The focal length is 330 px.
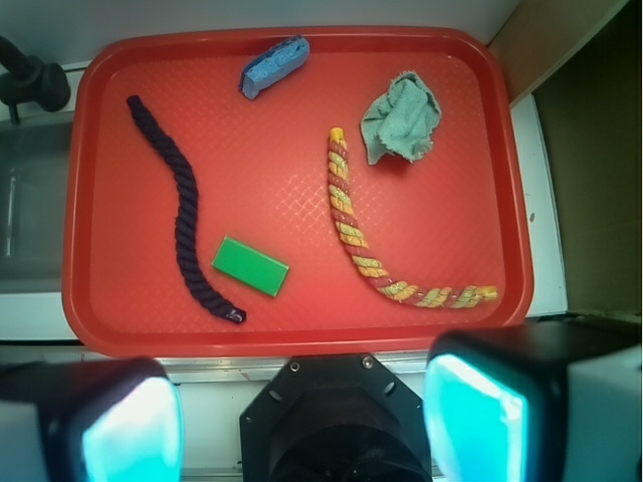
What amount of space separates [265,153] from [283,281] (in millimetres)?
121

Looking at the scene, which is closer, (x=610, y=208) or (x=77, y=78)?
(x=610, y=208)

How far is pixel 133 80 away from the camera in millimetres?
317

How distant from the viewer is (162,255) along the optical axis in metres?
0.297

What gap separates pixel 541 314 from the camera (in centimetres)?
30.4

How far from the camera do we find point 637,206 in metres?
0.226

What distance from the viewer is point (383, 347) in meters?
0.279

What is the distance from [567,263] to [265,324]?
0.296m

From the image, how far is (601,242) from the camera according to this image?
10.50 inches

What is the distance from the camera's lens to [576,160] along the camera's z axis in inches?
11.38

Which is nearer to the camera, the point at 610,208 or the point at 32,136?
the point at 610,208

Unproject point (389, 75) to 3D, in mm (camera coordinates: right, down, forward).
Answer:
(84, -170, 324)

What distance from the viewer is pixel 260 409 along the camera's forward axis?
27.5 cm

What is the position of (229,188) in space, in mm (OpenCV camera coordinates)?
(-70, -53, 305)

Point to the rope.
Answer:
(357, 241)

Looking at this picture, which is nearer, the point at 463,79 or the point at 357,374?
the point at 357,374

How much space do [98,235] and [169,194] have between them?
0.075 metres

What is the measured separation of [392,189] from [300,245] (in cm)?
10.1
